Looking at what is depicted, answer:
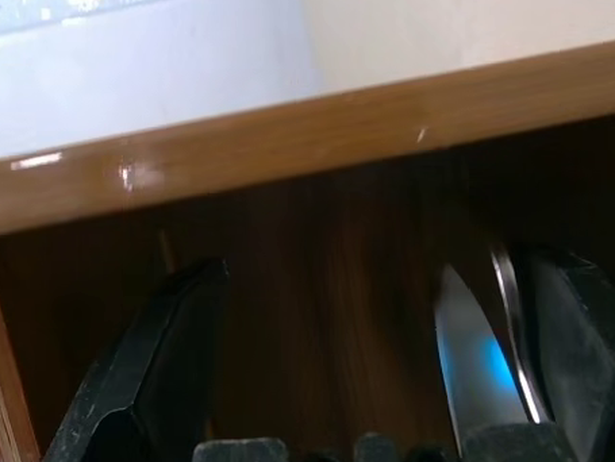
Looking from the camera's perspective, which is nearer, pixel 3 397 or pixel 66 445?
pixel 66 445

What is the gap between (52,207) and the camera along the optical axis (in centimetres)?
8.0

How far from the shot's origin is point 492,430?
0.065m

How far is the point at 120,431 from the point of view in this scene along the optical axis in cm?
6.7

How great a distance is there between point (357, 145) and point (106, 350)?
4.9cm

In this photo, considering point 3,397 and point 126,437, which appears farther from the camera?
point 3,397

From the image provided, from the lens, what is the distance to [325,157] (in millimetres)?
83

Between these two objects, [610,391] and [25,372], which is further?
[25,372]

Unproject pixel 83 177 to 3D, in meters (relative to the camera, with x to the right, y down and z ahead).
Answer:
(-0.034, -0.008, 0.080)

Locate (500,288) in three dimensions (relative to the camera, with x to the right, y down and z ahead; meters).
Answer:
(0.036, 0.011, 0.100)

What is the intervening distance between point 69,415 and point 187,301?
2.8 cm

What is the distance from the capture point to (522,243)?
9.9 centimetres

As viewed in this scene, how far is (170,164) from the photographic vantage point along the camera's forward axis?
0.266 feet

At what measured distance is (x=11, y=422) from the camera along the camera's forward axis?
10.3 centimetres

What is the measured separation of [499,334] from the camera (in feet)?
0.328

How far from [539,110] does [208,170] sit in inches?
2.04

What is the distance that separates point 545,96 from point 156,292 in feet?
0.235

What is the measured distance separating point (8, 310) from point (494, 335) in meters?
0.094

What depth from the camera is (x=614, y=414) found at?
0.071m

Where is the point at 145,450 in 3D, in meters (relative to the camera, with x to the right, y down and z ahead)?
(-0.022, 0.029, 0.070)

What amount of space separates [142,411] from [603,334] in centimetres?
6.3
